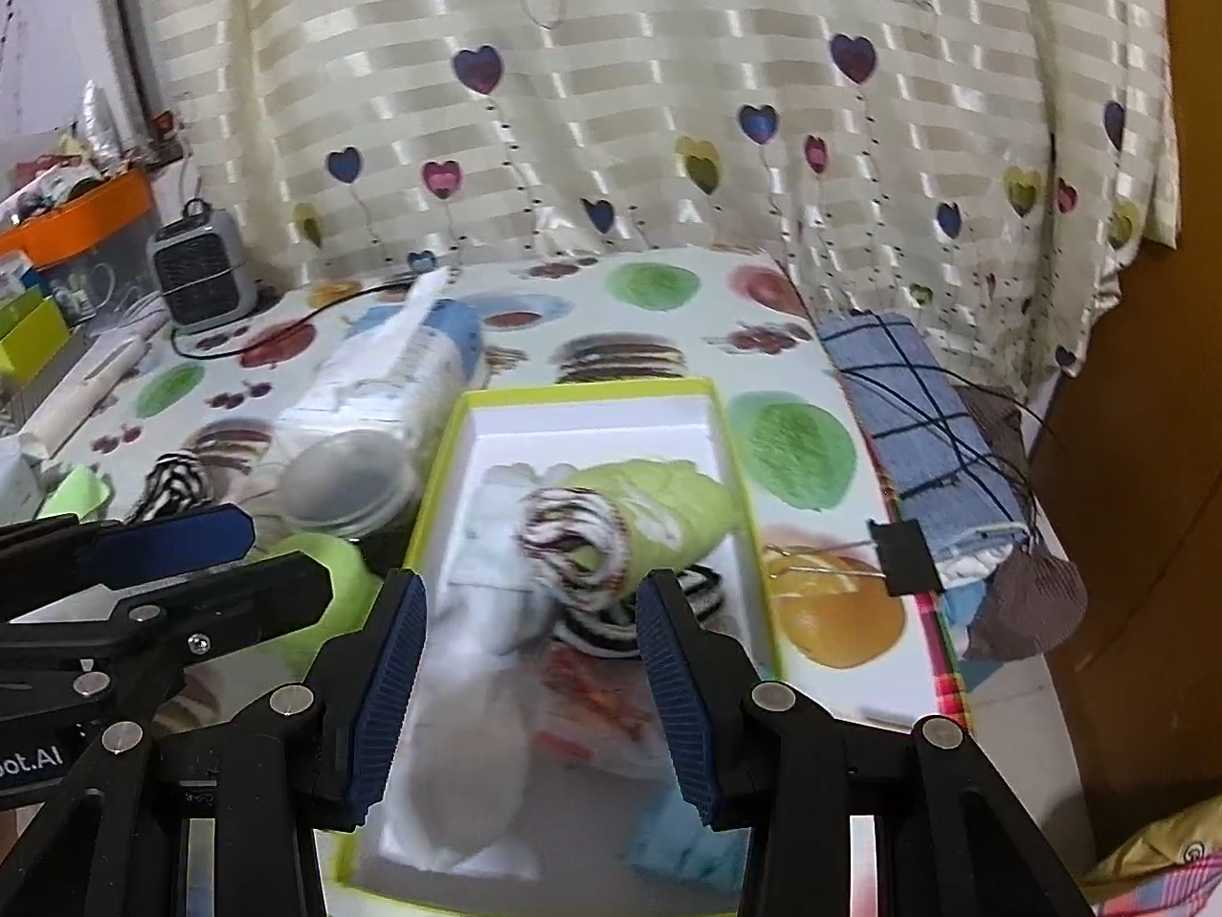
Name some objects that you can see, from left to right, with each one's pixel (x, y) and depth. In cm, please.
round clear plastic container: [362, 487], 26.4 cm
white and blue tissue pack: [400, 371], 31.7 cm
rolled green cloth: [591, 538], 20.1 cm
clear plastic bag: [597, 713], 18.5 cm
black and white striped cloth: [611, 633], 20.1 cm
blue plaid cloth: [944, 476], 51.3 cm

